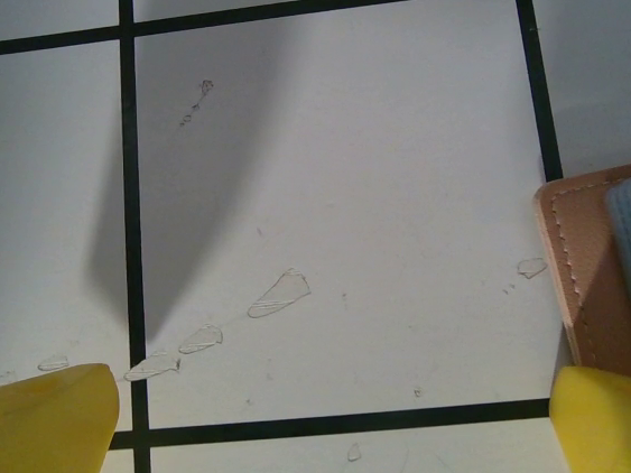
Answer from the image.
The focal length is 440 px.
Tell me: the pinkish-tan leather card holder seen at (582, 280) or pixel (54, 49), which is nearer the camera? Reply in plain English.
Between pixel (54, 49) and the pinkish-tan leather card holder seen at (582, 280), the nearer to the camera turns out to be the pinkish-tan leather card holder seen at (582, 280).

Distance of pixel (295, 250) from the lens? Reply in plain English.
The distance from the camera to pixel (295, 250) is 0.103 meters.

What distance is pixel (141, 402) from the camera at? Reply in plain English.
The picture puts pixel (141, 402) at a depth of 0.103 meters.

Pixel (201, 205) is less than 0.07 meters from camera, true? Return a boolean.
false

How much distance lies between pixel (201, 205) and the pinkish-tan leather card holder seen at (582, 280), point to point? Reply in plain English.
The vector from pixel (201, 205) to the pinkish-tan leather card holder seen at (582, 280) has a length of 0.087 meters.

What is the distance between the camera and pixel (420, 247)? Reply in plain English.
In camera coordinates, pixel (420, 247) has a depth of 0.100 meters.

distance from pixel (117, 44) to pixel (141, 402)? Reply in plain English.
As the crow flies, pixel (117, 44) to pixel (141, 402) is 0.089 meters.

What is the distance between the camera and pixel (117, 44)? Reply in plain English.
Seen from the camera, pixel (117, 44) lies at a depth of 0.114 meters.

